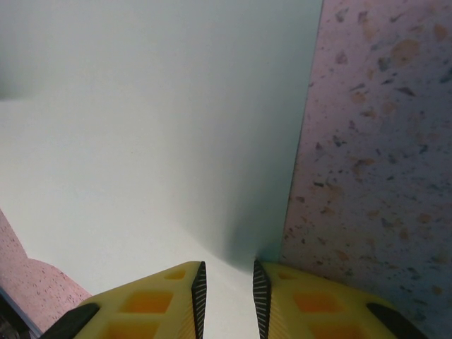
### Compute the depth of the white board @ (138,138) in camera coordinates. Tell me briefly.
In camera coordinates, the white board @ (138,138) has a depth of 0.10m.

